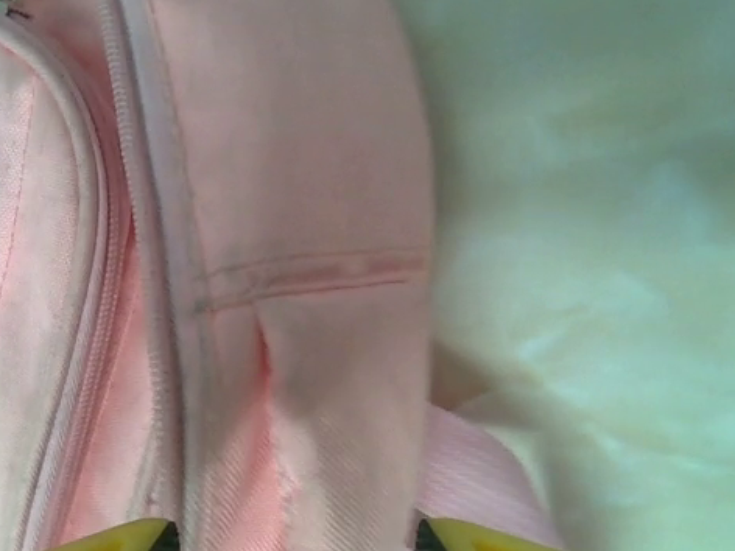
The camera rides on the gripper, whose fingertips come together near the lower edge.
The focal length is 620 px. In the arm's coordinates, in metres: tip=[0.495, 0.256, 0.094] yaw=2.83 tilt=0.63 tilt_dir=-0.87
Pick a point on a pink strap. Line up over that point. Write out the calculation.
Pink strap: at (466, 458)
Spot straight below the gripper: (359, 497)
Error right in the image: about 0.010 m
Error up in the image: about -0.002 m
Image right, in the arm's axes = (cos(yaw), sin(yaw)) = (cos(2.83), sin(2.83)) = (-0.952, 0.307)
Image up, in the arm's axes = (-sin(yaw), cos(yaw)) = (-0.307, -0.952)
Move = error right * image right + error up * image up = 0.010 * (-0.952, 0.307) + (-0.002) * (-0.307, -0.952) = (-0.009, 0.005) m
New position = tip + move = (0.495, 0.256) + (-0.009, 0.005) = (0.486, 0.261) m
Length of the move = sqrt((-0.009)^2 + 0.005^2) = 0.010 m
Lined up before moving (within 0.02 m)? 0.010 < 0.02, so yes
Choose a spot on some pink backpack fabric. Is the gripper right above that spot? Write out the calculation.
Pink backpack fabric: at (116, 206)
Spot straight below the gripper: (359, 497)
Error right in the image: about -0.064 m
Error up in the image: about 0.054 m
Image right, in the arm's axes = (cos(yaw), sin(yaw)) = (cos(2.83), sin(2.83)) = (-0.952, 0.307)
Image up, in the arm's axes = (-sin(yaw), cos(yaw)) = (-0.307, -0.952)
Move = error right * image right + error up * image up = -0.064 * (-0.952, 0.307) + 0.054 * (-0.307, -0.952) = (0.044, -0.071) m
New position = tip + move = (0.495, 0.256) + (0.044, -0.071) = (0.539, 0.185) m
Length of the move = sqrt(0.044^2 + (-0.071)^2) = 0.084 m
Lined up (within 0.02 m)? 0.084 >= 0.02, so no
